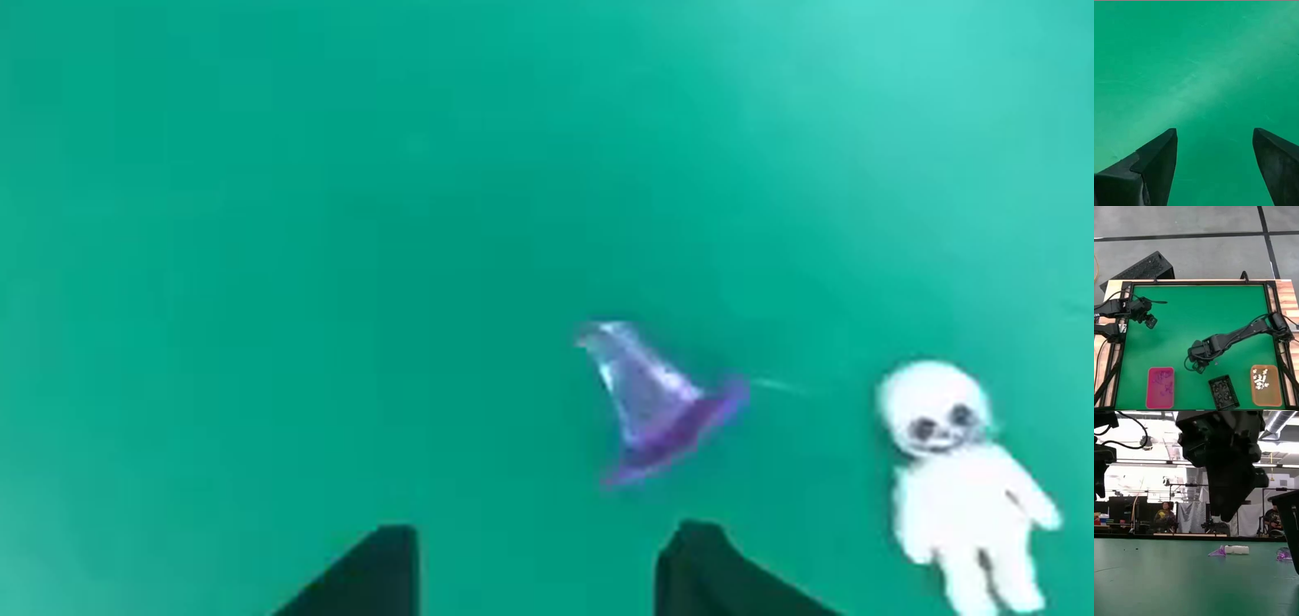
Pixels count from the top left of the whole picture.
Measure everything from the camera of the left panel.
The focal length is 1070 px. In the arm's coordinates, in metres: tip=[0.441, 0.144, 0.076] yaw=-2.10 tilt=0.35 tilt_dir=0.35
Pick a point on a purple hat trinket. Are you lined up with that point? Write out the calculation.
Purple hat trinket: pixel (646, 404)
Where the gripper would land: (608, 467)
Error right in the image: about 0.006 m
Error up in the image: about 0.010 m
Image right, in the arm's axes = (cos(yaw), sin(yaw)) = (cos(-2.10), sin(-2.10)) = (-0.505, -0.863)
Image up, in the arm's axes = (-sin(yaw), cos(yaw)) = (0.863, -0.505)
Move = error right * image right + error up * image up = 0.006 * (-0.505, -0.863) + 0.010 * (0.863, -0.505) = (0.006, -0.010) m
Goal = tip + move = (0.441, 0.144) + (0.006, -0.010) = (0.447, 0.134) m
Length of the move = sqrt(0.006^2 + (-0.010)^2) = 0.012 m
Lined up (within 0.02 m)? 0.012 < 0.02, so yes
